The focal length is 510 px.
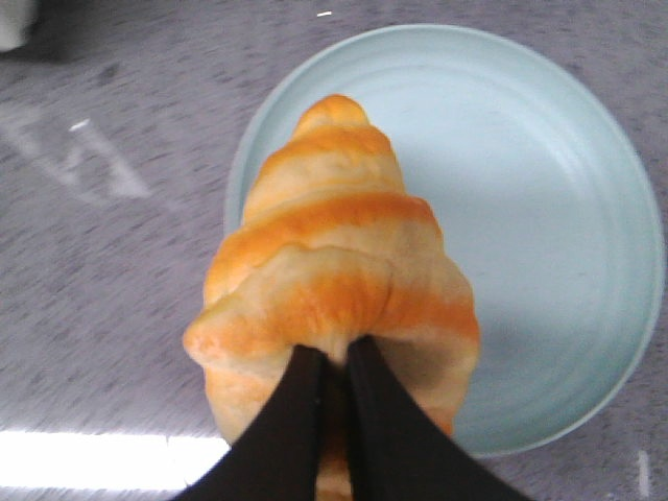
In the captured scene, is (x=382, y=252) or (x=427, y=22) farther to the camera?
(x=427, y=22)

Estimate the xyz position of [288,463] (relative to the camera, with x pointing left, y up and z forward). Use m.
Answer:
(0.007, -0.030, 0.069)

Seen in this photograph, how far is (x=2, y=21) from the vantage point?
20.5cm

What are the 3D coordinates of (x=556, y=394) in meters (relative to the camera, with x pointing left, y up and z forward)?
(-0.102, -0.072, 0.240)

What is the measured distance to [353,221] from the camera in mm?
122

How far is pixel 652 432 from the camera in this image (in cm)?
25.7

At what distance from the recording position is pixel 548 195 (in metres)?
0.268

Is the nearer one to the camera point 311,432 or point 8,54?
point 311,432

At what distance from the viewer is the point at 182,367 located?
0.234 metres

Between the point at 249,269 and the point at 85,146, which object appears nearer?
the point at 249,269

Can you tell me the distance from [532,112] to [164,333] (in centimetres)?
21.3

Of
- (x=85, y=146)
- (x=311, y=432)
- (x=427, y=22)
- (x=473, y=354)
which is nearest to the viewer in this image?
(x=311, y=432)

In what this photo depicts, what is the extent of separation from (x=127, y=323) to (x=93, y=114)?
0.342ft

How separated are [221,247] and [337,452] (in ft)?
0.188

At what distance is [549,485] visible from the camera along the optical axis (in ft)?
0.804

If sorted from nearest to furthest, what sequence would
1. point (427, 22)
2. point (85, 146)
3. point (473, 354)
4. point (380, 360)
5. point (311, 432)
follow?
point (311, 432)
point (380, 360)
point (473, 354)
point (85, 146)
point (427, 22)

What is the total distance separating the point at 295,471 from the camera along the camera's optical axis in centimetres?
6.7

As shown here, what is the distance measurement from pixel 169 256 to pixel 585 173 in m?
0.212

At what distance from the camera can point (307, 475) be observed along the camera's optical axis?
0.066 m

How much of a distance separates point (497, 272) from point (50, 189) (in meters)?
0.220

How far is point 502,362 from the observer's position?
0.813 feet

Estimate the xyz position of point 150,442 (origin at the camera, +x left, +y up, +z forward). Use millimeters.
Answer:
(82, -89, 226)

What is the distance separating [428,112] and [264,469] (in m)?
0.232
